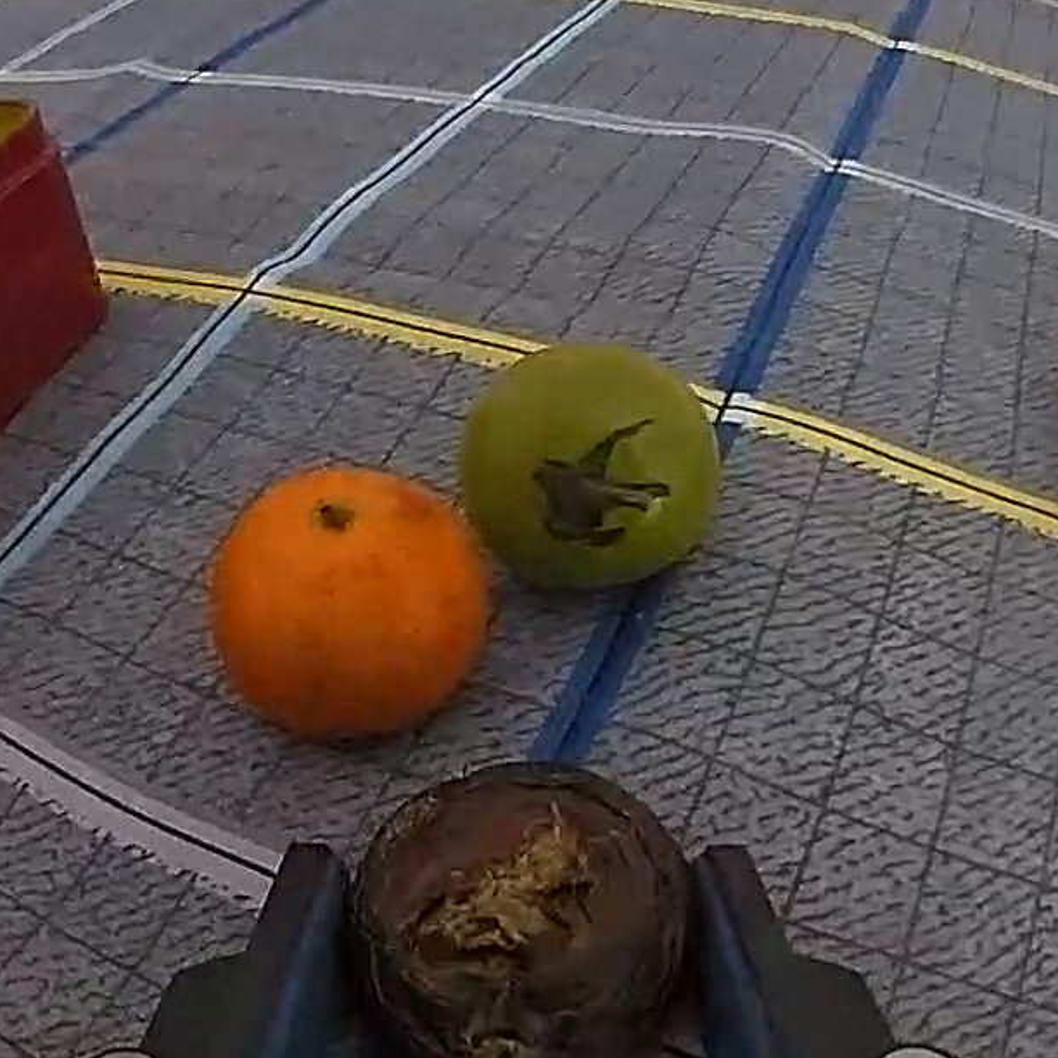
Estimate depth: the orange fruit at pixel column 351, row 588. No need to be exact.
About 13 cm.
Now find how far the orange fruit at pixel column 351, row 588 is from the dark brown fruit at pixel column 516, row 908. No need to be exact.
About 5 cm.
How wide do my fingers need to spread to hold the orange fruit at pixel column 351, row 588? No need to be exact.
About 4 cm.
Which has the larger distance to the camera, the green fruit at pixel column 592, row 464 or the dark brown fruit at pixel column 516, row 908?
The green fruit.
